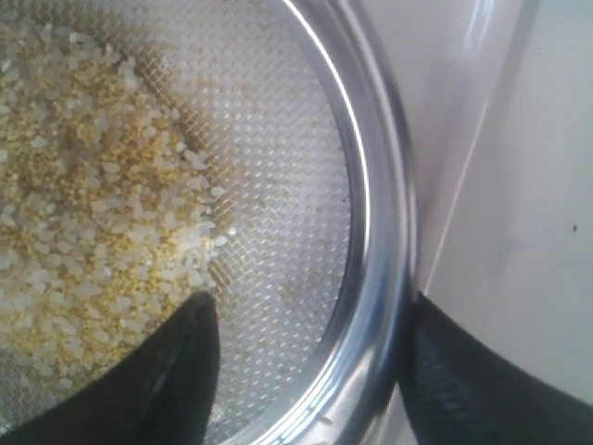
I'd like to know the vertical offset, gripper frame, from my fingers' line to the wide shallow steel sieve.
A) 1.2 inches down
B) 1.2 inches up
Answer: B) 1.2 inches up
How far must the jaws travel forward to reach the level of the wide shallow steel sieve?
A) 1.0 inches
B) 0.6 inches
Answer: A) 1.0 inches
